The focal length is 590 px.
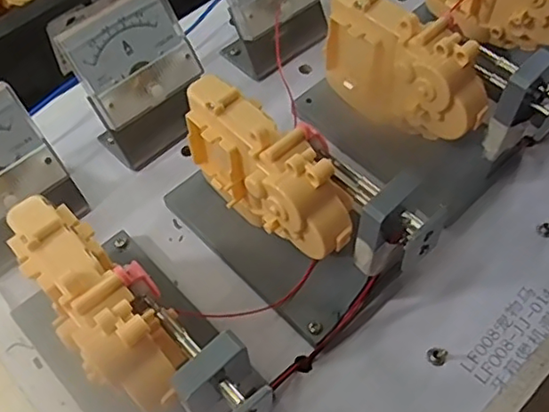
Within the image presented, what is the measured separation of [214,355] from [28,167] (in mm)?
156

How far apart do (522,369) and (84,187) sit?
0.255 meters

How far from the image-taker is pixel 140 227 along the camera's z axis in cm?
32.9

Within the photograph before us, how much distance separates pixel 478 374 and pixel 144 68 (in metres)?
0.237

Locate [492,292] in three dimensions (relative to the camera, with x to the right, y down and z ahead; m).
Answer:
(0.112, 0.045, 0.302)

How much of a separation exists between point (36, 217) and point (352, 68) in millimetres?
190

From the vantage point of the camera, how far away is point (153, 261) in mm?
316

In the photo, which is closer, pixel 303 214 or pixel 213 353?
pixel 213 353

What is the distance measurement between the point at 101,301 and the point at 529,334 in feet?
0.671

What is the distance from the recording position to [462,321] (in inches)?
11.53

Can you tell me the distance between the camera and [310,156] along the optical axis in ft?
0.821

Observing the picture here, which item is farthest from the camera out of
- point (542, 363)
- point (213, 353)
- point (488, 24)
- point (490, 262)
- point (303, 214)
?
point (488, 24)

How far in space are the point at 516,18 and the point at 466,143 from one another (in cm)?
7.9

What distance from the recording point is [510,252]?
0.314 metres

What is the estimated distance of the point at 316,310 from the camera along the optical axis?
0.291 m

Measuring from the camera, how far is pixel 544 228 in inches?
12.43

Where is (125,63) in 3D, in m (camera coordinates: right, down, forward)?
(-0.082, -0.078, 0.326)

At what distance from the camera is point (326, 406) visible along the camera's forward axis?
0.275 metres

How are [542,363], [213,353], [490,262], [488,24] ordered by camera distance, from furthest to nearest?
1. [488,24]
2. [490,262]
3. [542,363]
4. [213,353]

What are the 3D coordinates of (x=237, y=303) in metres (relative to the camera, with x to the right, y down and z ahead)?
(-0.019, 0.051, 0.303)

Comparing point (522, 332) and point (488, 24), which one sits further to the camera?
point (488, 24)

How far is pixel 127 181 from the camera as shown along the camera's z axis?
0.348m

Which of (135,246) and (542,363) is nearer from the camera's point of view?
(542,363)
